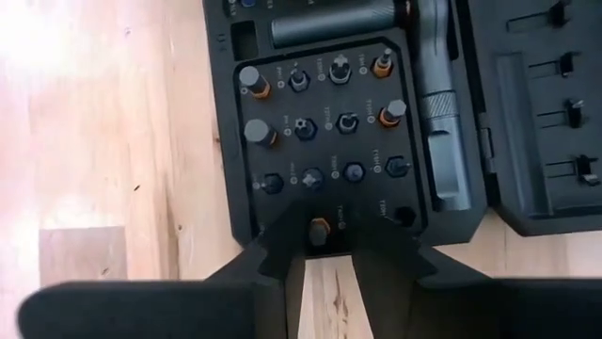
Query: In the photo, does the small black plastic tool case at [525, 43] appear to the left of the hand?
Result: nope
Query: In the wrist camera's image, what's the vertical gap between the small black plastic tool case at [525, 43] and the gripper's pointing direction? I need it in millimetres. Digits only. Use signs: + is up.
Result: +60
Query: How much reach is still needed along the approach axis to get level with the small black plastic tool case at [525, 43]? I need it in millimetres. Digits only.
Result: 22
